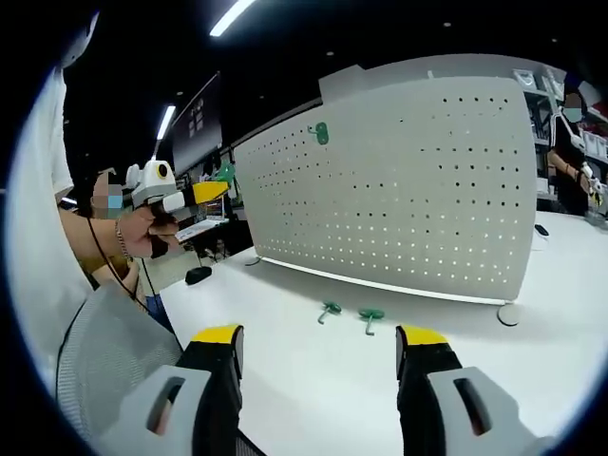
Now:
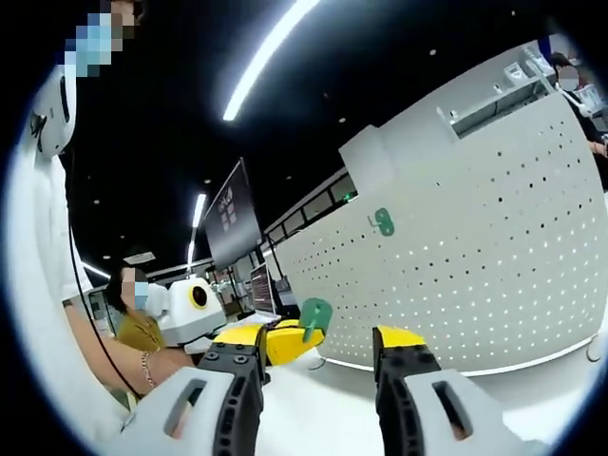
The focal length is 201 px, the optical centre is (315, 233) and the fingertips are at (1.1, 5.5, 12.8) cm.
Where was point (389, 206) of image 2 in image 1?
[328, 122]
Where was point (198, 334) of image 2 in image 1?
[159, 193]
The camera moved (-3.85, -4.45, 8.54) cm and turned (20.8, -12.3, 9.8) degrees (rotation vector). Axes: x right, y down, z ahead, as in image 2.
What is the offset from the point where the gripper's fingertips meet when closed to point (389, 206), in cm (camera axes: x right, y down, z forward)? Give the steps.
Same point in image 1: (328, 122)
Lens distortion: too large to triangulate
Depth by eye ≈ 29.5 cm
Right of the camera ≈ 11.4 cm
Down from the camera ≈ -4.1 cm
Offset = (right, down, depth) − fingertips = (11.4, -4.1, 29.5) − (1.1, 5.5, 12.8) = (10.3, -9.6, 16.7) cm
Between the fingers? no
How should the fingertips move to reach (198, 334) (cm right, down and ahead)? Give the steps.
Same point in image 1: (159, 193)
Lens distortion: too large to triangulate
Depth by eye ≈ 15.9 cm
Right of the camera ≈ -11.9 cm
Down from the camera ≈ 10.3 cm
Offset = (right, down, depth) − fingertips = (-11.9, 10.3, 15.9) − (1.1, 5.5, 12.8) = (-13.0, 4.8, 3.1) cm
Between the fingers? no
